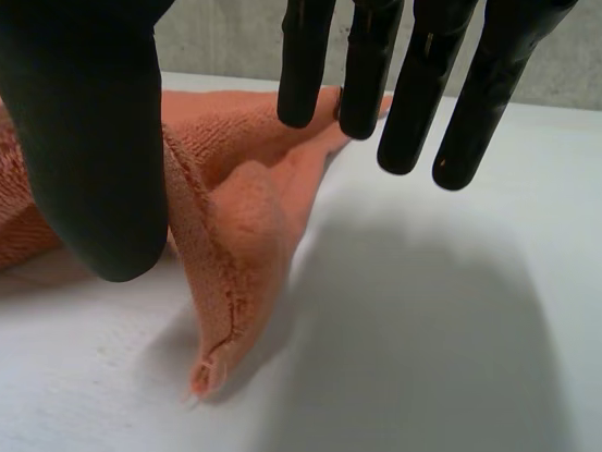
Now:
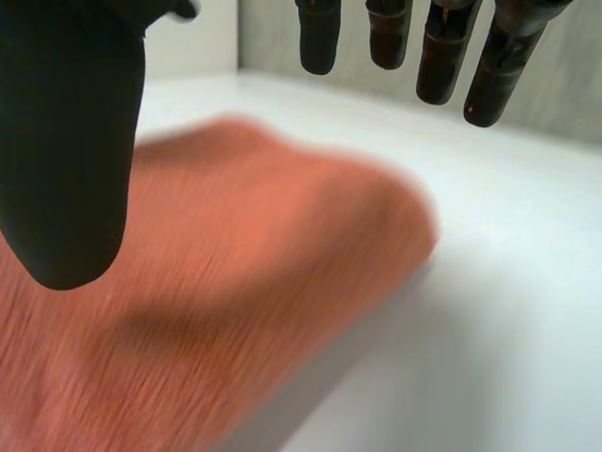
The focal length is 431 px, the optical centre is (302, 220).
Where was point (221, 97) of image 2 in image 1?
out of view
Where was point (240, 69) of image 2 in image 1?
out of view
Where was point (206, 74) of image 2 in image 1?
out of view
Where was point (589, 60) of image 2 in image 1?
[235, 6]
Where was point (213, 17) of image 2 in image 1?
out of view
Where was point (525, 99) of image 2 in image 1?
[201, 45]
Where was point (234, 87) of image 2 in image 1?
out of view
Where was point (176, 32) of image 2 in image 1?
out of view
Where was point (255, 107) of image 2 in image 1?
out of view
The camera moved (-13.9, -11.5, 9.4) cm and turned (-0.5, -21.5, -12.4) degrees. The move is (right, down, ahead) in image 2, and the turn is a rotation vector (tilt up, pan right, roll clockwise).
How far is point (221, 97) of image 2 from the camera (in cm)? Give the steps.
Same point in image 1: out of view, so can't triangulate
Estimated depth ≈ 66.1 cm
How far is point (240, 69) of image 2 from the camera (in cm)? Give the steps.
Same point in image 1: out of view, so can't triangulate
Estimated depth ≈ 87.9 cm
